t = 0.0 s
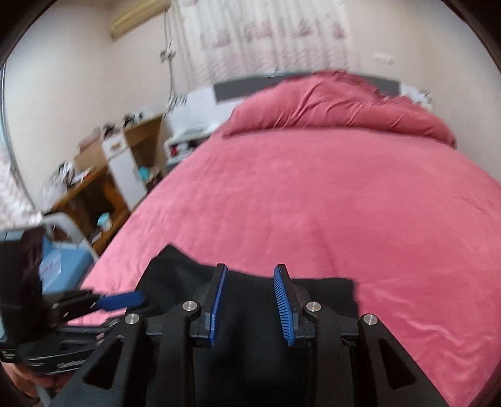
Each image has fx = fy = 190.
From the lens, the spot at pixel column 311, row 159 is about 0.57 metres away.
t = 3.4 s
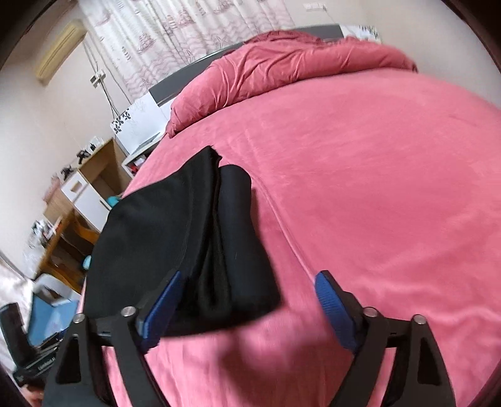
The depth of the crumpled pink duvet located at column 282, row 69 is 0.73 metres.
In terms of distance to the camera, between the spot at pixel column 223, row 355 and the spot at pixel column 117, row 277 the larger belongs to the spot at pixel column 117, row 277.
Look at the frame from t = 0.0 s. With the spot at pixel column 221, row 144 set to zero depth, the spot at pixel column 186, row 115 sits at 0.75 metres.
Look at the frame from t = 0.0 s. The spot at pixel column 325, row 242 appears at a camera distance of 0.29 metres.
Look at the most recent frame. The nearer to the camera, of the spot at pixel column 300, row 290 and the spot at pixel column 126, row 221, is the spot at pixel column 300, row 290.
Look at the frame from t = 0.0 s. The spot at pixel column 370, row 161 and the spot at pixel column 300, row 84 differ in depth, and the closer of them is the spot at pixel column 370, row 161.
